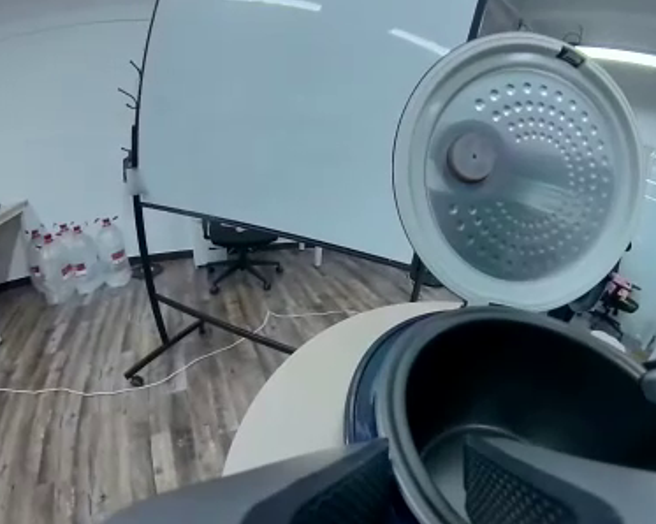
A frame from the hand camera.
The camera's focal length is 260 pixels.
Input: Tell me the distance from the viewpoint to the surface at (329, 88). Report lengths in centimetres.
Output: Roughly 64.5 centimetres.
Input: Which object, the surface at (503, 78) or the large white screen at pixel (299, 104), has more distance to the camera? Not visible? Then just say "absent".
Output: The large white screen at pixel (299, 104) is further away.
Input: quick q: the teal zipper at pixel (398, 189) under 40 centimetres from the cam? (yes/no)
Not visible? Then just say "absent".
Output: absent
